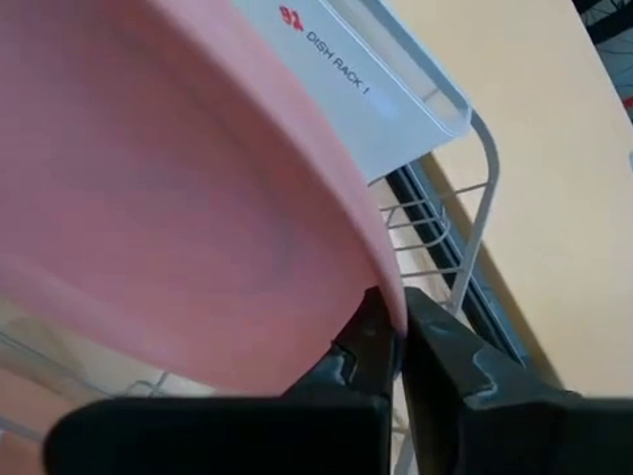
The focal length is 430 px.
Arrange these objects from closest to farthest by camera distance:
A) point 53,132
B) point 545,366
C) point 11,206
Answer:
point 53,132 → point 11,206 → point 545,366

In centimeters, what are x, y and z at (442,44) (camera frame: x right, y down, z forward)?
(17.7, -27.1, 58.5)

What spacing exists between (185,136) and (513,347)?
49.1 centimetres

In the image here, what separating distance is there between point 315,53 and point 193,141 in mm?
183

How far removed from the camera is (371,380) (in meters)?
0.06

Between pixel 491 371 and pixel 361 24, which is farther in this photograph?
pixel 361 24

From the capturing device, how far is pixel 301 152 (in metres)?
0.07

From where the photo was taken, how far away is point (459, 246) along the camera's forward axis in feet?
1.56

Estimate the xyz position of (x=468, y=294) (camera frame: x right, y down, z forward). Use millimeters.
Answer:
(167, 63, 458)

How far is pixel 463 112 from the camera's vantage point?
12.31 inches

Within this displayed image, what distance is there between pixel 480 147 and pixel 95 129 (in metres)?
0.54

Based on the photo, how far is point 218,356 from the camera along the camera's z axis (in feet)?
0.57

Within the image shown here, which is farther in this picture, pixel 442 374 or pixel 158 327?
pixel 158 327

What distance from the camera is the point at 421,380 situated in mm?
84

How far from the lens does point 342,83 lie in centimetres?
28.1

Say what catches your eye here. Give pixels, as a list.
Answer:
- clear tub (358,79)

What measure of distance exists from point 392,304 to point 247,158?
0.06m

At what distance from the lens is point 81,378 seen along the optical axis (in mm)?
270
